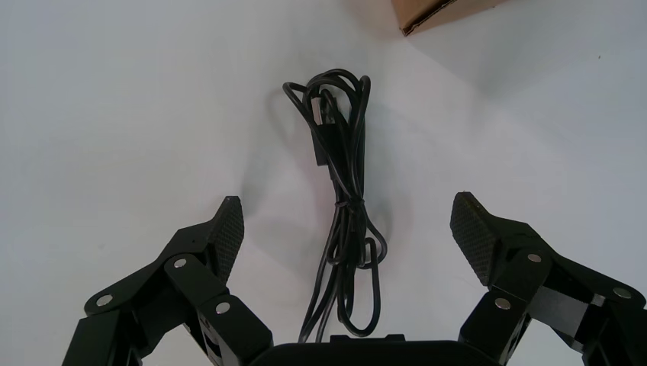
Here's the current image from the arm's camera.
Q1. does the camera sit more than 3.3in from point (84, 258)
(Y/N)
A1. Y

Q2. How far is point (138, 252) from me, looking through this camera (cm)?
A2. Point (138, 252) sits about 16.8cm away.

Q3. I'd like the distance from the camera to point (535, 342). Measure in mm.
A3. Roughly 235mm.

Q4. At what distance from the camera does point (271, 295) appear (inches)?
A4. 7.2in or so.

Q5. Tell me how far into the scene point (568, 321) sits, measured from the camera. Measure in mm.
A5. Close to 96mm.

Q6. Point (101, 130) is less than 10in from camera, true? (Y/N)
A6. Y

